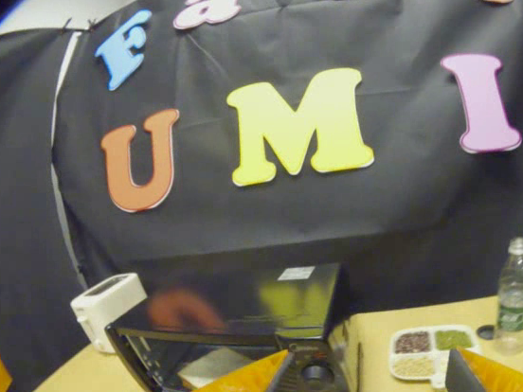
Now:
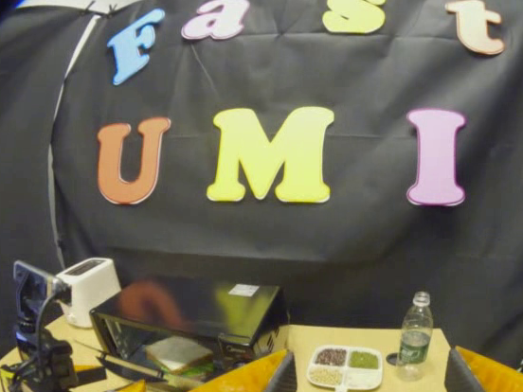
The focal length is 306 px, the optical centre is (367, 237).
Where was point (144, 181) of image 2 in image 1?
[159, 180]
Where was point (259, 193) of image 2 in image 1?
[292, 168]
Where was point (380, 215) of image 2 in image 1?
[435, 169]
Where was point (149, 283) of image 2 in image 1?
[178, 287]
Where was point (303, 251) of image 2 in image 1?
[356, 225]
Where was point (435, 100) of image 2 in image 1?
[463, 48]
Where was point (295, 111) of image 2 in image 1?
[316, 76]
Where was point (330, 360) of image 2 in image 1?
[412, 346]
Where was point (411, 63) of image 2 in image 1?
[429, 16]
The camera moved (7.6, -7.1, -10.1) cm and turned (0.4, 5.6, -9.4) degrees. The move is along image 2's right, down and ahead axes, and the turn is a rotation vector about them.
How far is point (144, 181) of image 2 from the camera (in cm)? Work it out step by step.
In image 1: (159, 180)
Lens distortion: too large to triangulate
Depth ≈ 67.2 cm
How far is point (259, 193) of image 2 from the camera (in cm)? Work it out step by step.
In image 1: (292, 168)
Lens distortion: too large to triangulate
Depth ≈ 71.8 cm
